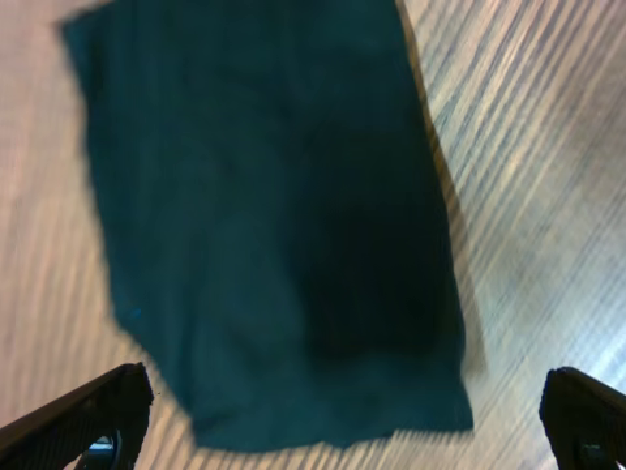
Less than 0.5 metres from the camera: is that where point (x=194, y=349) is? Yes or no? yes
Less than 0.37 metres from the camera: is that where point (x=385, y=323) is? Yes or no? yes
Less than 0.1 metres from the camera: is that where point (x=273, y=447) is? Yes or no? no
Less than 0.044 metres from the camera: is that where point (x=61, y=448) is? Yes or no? no
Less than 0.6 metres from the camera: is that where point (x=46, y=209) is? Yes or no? yes
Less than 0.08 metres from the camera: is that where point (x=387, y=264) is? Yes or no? no
